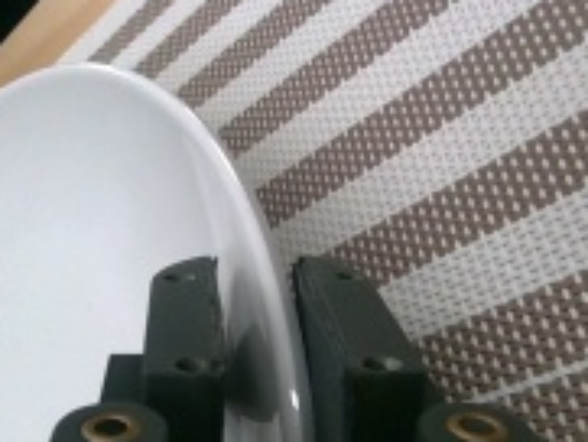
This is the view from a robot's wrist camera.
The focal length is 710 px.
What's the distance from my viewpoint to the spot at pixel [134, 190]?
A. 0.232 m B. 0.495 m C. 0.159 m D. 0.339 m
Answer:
C.
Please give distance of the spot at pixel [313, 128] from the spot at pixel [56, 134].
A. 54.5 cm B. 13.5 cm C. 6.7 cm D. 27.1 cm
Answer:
C.
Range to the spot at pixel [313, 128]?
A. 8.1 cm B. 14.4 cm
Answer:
B.
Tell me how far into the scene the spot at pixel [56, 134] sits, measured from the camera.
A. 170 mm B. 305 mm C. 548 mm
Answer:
A.
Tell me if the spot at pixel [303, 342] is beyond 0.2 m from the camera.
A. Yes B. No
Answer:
B.
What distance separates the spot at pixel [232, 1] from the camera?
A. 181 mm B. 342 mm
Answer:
A.
